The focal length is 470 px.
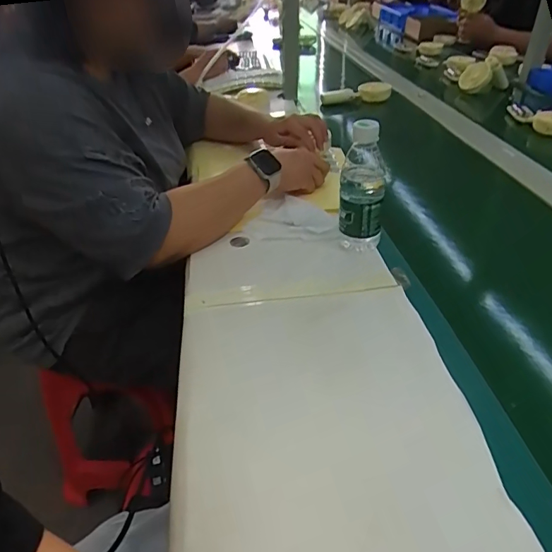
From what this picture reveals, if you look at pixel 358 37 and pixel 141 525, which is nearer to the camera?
pixel 141 525

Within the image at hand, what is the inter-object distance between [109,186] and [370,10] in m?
2.066

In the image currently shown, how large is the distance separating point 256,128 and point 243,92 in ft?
1.004

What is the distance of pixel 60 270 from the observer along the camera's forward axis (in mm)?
725

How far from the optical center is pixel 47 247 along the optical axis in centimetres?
69.7

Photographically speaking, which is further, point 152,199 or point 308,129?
point 308,129

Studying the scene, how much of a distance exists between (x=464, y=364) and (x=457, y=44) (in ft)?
5.391

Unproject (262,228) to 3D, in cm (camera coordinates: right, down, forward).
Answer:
(-2.1, -7.3, 71.3)

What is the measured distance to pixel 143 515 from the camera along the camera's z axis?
56.8cm

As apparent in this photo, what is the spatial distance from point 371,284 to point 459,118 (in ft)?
3.084

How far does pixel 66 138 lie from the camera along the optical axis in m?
0.629

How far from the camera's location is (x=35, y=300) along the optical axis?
75.3 cm

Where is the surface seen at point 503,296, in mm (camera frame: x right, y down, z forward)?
(586, 54, 1197)

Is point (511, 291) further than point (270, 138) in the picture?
Yes

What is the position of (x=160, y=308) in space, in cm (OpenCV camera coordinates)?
(-18.4, 5.2, 74.3)

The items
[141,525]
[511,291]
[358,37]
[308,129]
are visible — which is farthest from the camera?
[358,37]

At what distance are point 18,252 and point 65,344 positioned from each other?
0.162 metres

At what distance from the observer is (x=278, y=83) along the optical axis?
1.360 meters

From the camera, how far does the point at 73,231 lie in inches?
25.91

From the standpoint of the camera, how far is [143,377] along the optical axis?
2.695 feet

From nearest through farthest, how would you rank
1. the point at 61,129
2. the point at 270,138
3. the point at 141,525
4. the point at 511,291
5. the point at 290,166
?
the point at 141,525
the point at 61,129
the point at 290,166
the point at 270,138
the point at 511,291

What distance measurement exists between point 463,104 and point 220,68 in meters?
0.706

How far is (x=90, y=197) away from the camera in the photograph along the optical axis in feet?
1.983
